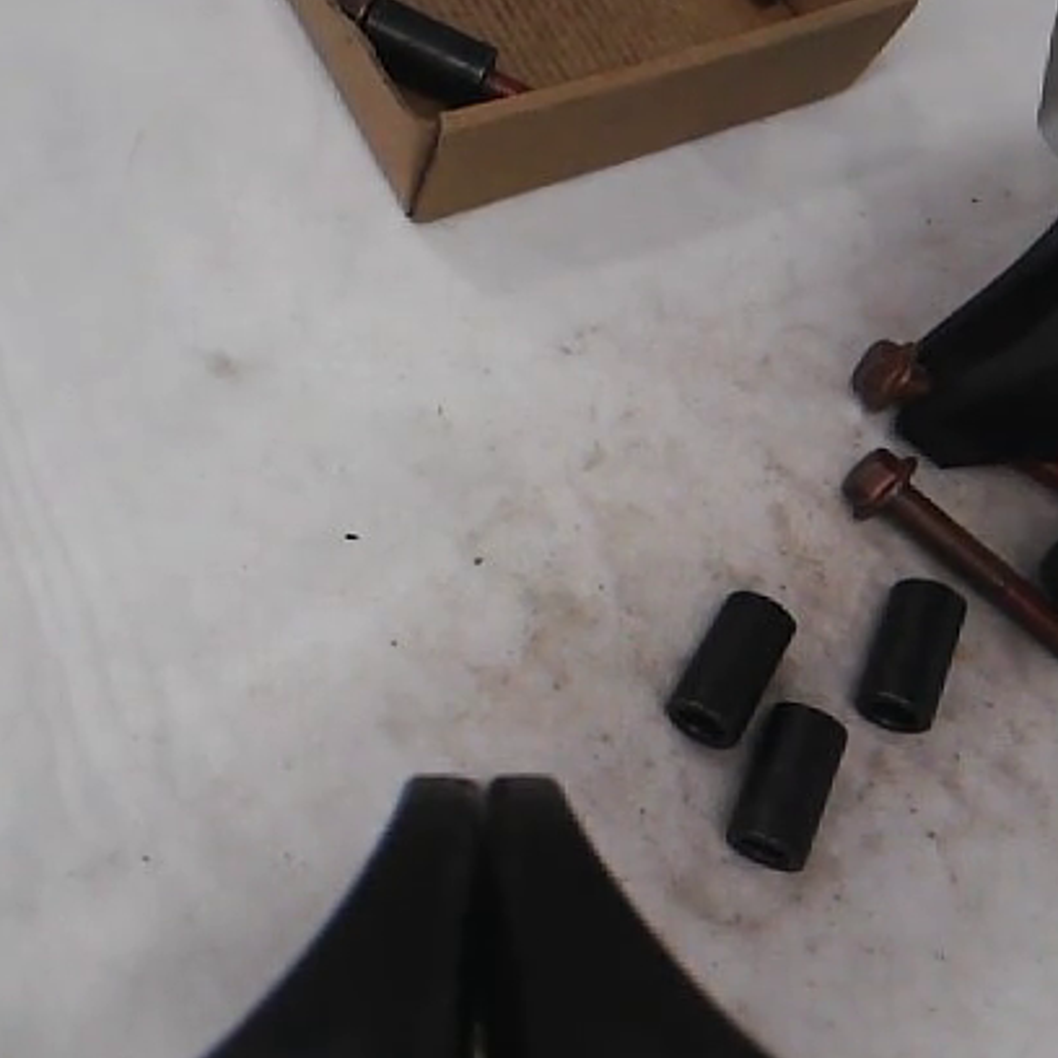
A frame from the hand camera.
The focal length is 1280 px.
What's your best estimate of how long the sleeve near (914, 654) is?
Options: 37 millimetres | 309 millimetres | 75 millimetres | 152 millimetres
37 millimetres
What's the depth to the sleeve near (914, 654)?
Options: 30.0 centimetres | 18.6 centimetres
30.0 centimetres
